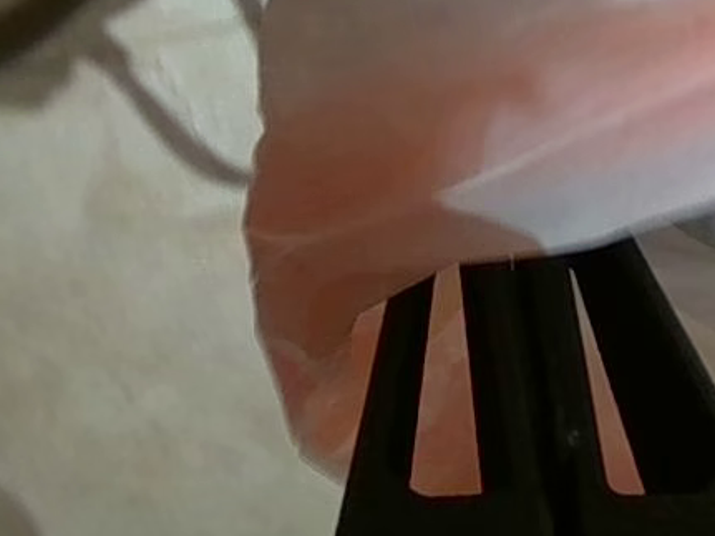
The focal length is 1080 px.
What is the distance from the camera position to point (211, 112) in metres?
0.41

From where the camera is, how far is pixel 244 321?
468mm

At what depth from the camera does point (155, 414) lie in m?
0.48

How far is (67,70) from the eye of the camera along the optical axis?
0.40m

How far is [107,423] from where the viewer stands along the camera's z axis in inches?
19.02

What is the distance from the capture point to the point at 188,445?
19.38 inches

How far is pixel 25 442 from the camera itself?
19.10 inches
